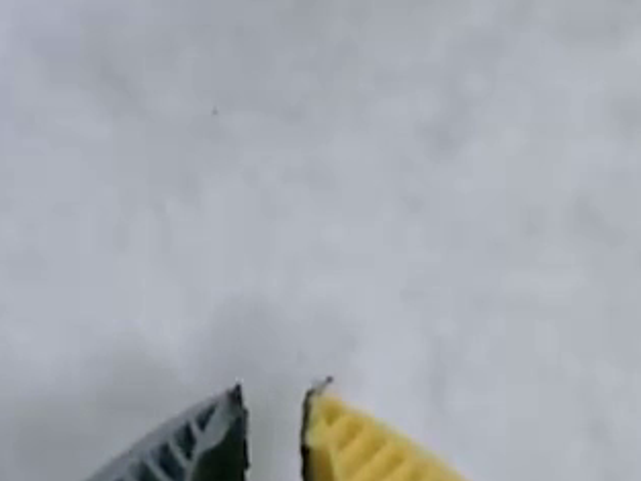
Distance of the spot at pixel column 107, row 324 from the lens? Tell me briefly.
Answer: 15.1cm.
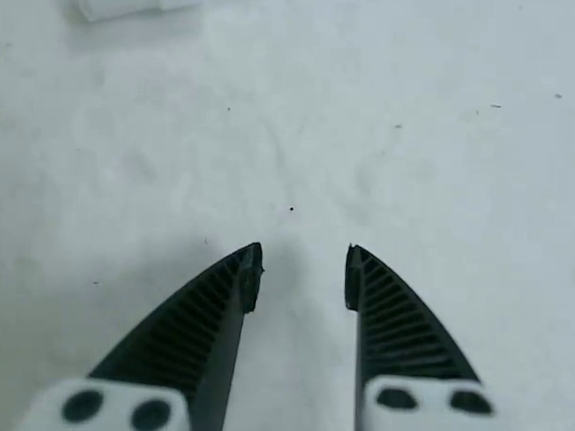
Distance of the spot at pixel column 338, row 135 from the lens? Tell me briefly.
Answer: 18.2cm.
